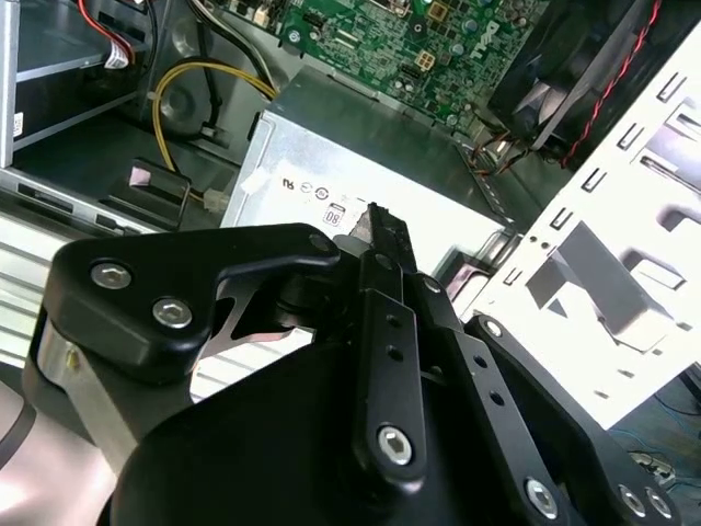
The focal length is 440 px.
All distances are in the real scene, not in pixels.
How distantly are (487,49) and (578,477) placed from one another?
298mm

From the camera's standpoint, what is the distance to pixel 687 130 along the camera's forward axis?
31.7cm

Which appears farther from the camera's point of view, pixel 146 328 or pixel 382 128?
pixel 382 128

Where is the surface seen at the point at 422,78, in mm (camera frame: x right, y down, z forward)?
(54, -133, 318)

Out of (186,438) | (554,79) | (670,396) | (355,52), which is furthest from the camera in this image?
(670,396)

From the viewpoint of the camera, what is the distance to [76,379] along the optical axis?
3.02 inches

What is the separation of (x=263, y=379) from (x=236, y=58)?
307mm

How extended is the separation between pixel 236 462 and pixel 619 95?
0.202m

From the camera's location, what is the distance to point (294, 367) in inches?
3.22

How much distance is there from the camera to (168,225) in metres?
0.228

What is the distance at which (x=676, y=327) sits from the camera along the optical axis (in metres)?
0.452

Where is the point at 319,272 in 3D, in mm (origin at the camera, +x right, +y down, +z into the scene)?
(-8, 3, 112)

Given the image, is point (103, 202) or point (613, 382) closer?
point (103, 202)

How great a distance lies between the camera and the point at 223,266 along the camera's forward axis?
0.092m

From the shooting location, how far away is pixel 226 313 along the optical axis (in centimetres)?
9.8

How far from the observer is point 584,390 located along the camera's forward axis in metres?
0.507

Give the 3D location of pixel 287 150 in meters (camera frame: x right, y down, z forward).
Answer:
(-0.029, -0.052, 0.206)

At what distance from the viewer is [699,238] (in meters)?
0.378

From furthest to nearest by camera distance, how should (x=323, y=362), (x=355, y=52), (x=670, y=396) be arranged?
(x=670, y=396), (x=355, y=52), (x=323, y=362)

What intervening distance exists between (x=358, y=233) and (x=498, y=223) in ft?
0.325

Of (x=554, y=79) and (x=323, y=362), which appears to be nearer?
(x=323, y=362)

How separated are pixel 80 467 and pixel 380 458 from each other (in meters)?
0.435

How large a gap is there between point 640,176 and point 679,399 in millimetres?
1751
